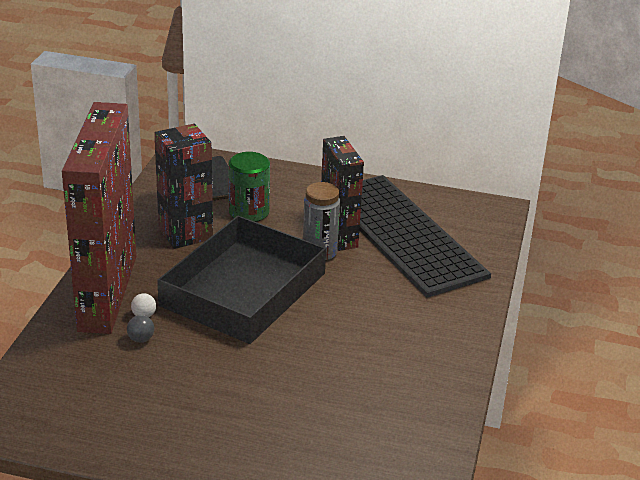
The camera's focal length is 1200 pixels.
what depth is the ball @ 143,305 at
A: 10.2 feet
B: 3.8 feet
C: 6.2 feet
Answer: C
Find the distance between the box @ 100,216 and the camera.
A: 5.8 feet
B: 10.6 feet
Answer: A
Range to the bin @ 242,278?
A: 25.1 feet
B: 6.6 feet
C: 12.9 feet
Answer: B
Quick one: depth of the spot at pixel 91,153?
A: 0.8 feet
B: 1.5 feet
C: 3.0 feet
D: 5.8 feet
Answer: D
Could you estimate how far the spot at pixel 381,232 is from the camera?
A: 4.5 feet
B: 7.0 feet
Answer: B
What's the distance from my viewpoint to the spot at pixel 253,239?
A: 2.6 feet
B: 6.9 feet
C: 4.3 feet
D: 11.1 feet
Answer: B
